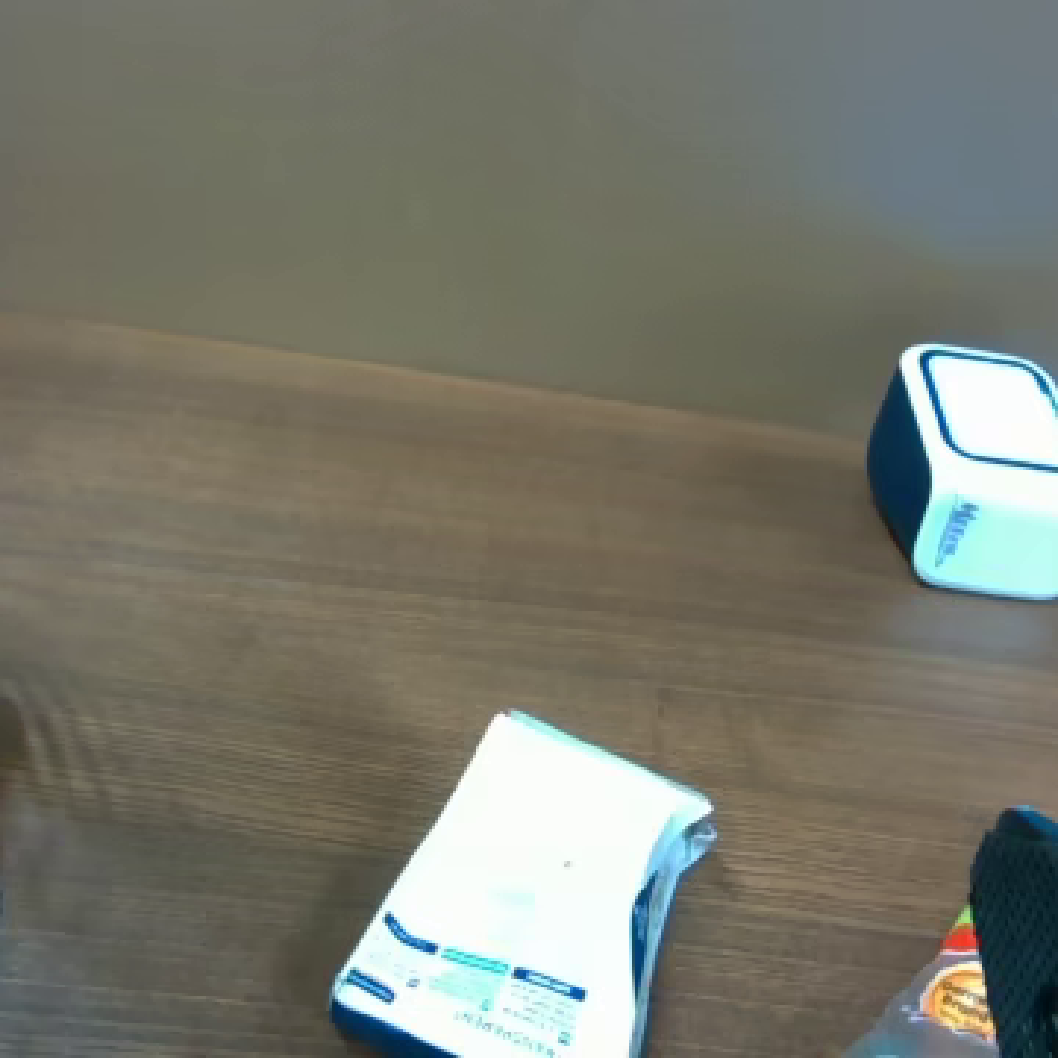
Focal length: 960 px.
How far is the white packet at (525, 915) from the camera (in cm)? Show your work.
Real span ≈ 7.2 cm
Edge pixels: (411, 864), (652, 972)
Apparent span = √((652 − 411)² + (972 − 864)²) = 264 px
Depth = focal length × real span ÷ apparent span = 960 × 7.2 ÷ 264 = 26.2 cm
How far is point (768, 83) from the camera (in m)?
0.520
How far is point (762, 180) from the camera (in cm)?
54.8
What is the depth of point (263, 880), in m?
0.289
